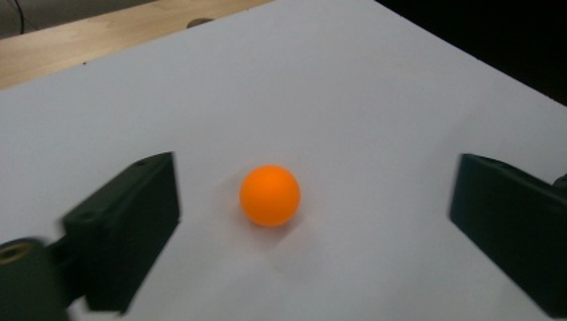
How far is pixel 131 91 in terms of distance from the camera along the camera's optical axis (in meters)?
0.252

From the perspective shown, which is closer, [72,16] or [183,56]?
[183,56]

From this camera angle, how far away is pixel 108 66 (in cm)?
26.6

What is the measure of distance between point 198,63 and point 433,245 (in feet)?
0.868

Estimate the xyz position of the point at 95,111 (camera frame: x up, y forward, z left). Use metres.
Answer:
(0.039, 0.233, 0.151)

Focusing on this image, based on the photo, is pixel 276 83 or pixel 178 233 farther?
pixel 276 83

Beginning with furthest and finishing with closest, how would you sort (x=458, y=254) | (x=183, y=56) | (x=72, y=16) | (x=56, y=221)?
(x=72, y=16) > (x=183, y=56) > (x=458, y=254) > (x=56, y=221)

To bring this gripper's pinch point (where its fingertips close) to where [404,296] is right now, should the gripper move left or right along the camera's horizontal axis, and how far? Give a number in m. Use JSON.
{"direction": "right", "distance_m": 0.069}

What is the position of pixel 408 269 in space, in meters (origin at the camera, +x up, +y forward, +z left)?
(-0.076, 0.200, -0.088)

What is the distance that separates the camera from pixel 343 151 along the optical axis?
0.827 feet

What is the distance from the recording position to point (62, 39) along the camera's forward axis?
1.010 feet

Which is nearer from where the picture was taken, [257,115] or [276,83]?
[257,115]

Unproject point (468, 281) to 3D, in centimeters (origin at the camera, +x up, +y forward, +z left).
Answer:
(-8.6, 20.2, -13.2)

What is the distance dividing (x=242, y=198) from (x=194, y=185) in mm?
46

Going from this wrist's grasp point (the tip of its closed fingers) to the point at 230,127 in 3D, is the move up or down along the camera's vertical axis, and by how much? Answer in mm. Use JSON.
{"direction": "up", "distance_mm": 34}

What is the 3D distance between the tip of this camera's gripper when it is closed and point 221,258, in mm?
101

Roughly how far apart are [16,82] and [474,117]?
0.458 meters

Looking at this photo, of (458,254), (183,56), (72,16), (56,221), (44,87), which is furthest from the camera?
(72,16)

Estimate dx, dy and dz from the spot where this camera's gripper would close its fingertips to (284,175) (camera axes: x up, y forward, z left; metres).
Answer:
(-0.003, 0.071, 0.009)

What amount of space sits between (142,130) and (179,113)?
34 millimetres

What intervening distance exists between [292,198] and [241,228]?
0.043 m

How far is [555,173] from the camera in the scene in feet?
0.928

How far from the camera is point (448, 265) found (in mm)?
207

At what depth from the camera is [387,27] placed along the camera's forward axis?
1.317 feet

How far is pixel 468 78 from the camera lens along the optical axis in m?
0.359

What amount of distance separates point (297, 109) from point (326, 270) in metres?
0.148

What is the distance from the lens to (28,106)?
225mm
